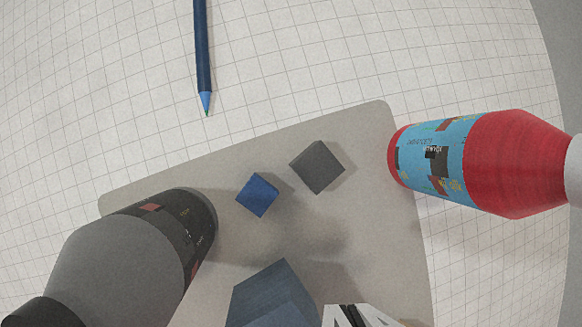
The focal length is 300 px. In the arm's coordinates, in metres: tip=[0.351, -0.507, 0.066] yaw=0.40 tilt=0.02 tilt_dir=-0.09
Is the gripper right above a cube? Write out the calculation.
Cube: pixel (257, 195)
Spot straight below the gripper: (298, 217)
Offset right in the image ≈ -0.033 m
Offset up in the image ≈ 0.020 m
Image right, in the arm's axes = (cos(yaw), sin(yaw)) = (cos(0.40), sin(0.40)) = (0.921, 0.389)
Image up, in the arm's axes = (-sin(yaw), cos(yaw)) = (-0.389, 0.921)
Move = offset right × image right + offset up × image up = -0.033 × (0.921, 0.389) + 0.020 × (-0.389, 0.921) = (-0.038, 0.006) m
New position = tip + move = (0.351, -0.507) + (-0.038, 0.006) = (0.313, -0.501) m
Distance to move = √((-0.038)² + 0.006²) = 0.038 m
Lined up (within 0.02 m)? 0.038 ≥ 0.02, so no
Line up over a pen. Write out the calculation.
Pen: pixel (201, 35)
Spot straight below the gripper: (298, 217)
Offset right in the image ≈ -0.078 m
Offset up in the image ≈ 0.138 m
Image right, in the arm's axes = (cos(yaw), sin(yaw)) = (cos(0.40), sin(0.40)) = (0.921, 0.389)
Image up, in the arm's axes = (-sin(yaw), cos(yaw)) = (-0.389, 0.921)
Move = offset right × image right + offset up × image up = -0.078 × (0.921, 0.389) + 0.138 × (-0.389, 0.921) = (-0.126, 0.097) m
New position = tip + move = (0.351, -0.507) + (-0.126, 0.097) = (0.225, -0.410) m
Distance to move = √((-0.126)² + 0.097²) = 0.159 m
Lined up before the move (within 0.02 m)? 0.159 ≥ 0.02, so no
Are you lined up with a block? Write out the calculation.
Block: pixel (273, 323)
Spot straight below the gripper: (298, 217)
Offset right in the image ≈ -0.021 m
Offset up in the image ≈ -0.049 m
Image right, in the arm's axes = (cos(yaw), sin(yaw)) = (cos(0.40), sin(0.40)) = (0.921, 0.389)
Image up, in the arm's axes = (-sin(yaw), cos(yaw)) = (-0.389, 0.921)
Move = offset right × image right + offset up × image up = -0.021 × (0.921, 0.389) + (-0.049) × (-0.389, 0.921) = (0.000, -0.053) m
New position = tip + move = (0.351, -0.507) + (0.000, -0.053) = (0.351, -0.560) m
Distance to move = √(0.000² + (-0.053)²) = 0.053 m
Lined up (within 0.02 m)? 0.053 ≥ 0.02, so no
